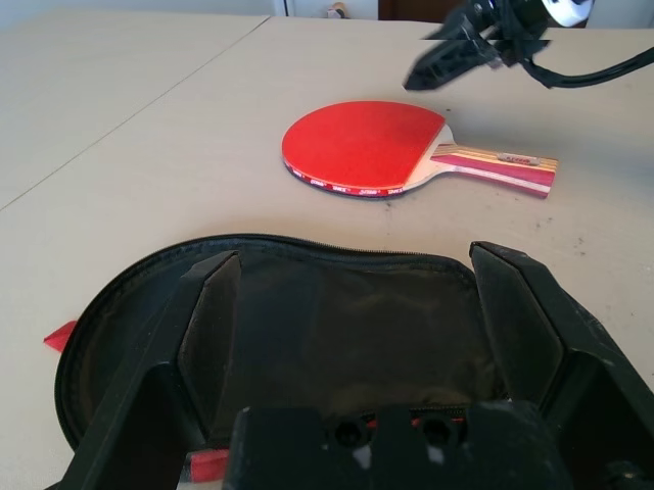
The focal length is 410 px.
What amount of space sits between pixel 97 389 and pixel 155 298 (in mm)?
66

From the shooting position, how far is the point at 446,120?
1.398ft

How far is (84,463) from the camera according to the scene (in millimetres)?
62

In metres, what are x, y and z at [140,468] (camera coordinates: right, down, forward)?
(-0.033, 0.039, 0.070)

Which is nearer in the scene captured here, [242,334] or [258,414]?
[258,414]

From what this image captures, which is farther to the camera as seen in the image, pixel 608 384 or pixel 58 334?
pixel 58 334

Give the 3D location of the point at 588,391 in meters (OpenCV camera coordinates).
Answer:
(0.048, 0.027, 0.074)

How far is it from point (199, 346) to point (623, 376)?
8.2 centimetres

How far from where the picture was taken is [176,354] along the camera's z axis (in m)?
0.08

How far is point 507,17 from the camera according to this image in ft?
0.96

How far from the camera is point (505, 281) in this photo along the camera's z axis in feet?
0.33

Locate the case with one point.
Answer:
[336, 336]

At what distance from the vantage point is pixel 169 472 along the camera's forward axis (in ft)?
0.26

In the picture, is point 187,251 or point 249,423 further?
point 187,251

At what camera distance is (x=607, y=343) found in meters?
0.08

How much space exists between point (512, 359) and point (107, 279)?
286mm

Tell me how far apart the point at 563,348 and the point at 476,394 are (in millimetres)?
156

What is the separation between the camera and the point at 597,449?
0.07m
